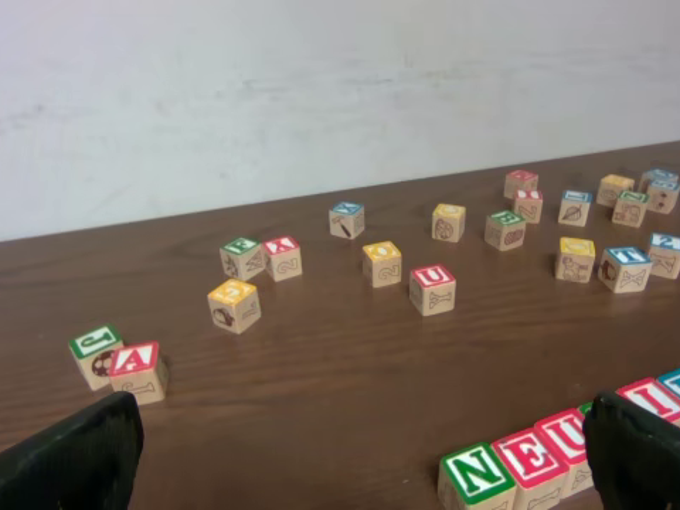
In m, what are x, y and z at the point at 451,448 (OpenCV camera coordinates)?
(0.069, 0.119, 0.280)

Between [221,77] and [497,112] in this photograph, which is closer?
[221,77]

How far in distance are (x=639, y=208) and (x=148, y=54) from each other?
1.871 ft

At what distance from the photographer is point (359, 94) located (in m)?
0.589

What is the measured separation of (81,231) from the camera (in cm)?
58.2

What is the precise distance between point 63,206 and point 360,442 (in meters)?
0.480

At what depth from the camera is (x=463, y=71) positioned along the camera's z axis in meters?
0.608

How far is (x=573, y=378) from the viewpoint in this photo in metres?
0.320

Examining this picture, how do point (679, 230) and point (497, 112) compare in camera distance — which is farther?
point (497, 112)

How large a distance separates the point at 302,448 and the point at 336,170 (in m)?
0.416

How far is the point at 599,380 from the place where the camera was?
0.316m

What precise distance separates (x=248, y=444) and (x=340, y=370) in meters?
0.084

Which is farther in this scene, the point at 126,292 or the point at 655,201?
the point at 655,201

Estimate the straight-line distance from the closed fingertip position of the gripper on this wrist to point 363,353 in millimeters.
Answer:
266

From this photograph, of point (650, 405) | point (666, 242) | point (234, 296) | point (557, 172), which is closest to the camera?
point (650, 405)

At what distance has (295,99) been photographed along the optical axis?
1.882ft

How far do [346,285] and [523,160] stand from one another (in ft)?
1.354

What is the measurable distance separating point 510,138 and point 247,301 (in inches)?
19.12

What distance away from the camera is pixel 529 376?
0.325 metres

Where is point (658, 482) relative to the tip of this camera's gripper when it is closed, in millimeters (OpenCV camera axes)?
(45, 1, -28)

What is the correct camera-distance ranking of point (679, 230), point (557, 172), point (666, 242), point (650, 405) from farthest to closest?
point (557, 172), point (679, 230), point (666, 242), point (650, 405)

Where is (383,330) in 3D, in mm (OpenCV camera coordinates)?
(36, 63, 380)

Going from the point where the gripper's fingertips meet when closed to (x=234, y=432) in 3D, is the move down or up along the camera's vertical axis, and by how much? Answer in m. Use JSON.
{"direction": "down", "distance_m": 0.082}

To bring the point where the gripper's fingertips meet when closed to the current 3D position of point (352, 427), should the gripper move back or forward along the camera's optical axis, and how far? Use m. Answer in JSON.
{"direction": "forward", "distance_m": 0.204}

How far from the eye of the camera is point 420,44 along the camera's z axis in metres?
0.578

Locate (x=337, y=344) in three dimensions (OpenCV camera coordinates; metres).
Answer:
(-0.001, 0.072, 0.368)

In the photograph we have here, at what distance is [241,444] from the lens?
11.55 inches
